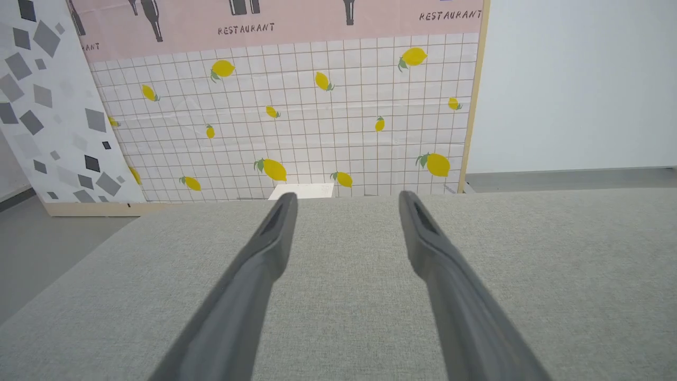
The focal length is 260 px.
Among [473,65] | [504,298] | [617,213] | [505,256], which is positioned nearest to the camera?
[504,298]

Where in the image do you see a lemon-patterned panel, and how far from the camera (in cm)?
(295,122), 87.1 cm

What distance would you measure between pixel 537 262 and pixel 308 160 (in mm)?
753

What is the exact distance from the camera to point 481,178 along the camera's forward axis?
43.57 inches

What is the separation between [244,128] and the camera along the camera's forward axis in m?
0.890

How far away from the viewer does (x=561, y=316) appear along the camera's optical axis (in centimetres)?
20.9

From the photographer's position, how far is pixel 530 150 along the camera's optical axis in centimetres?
103.4

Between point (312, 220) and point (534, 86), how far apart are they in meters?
1.031

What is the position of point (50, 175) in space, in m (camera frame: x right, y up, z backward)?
(-1.215, 0.023, -1.045)

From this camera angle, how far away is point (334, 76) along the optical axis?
2.619ft

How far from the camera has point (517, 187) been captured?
43.88 inches

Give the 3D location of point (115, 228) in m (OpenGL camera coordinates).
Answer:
(-0.908, -0.195, -1.038)

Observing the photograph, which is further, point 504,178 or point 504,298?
point 504,178

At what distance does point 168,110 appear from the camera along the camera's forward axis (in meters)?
0.877

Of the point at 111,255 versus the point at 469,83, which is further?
the point at 469,83

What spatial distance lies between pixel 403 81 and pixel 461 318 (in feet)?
2.698

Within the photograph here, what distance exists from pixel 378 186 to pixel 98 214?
1.241 meters

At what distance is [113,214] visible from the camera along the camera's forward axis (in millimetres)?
1116
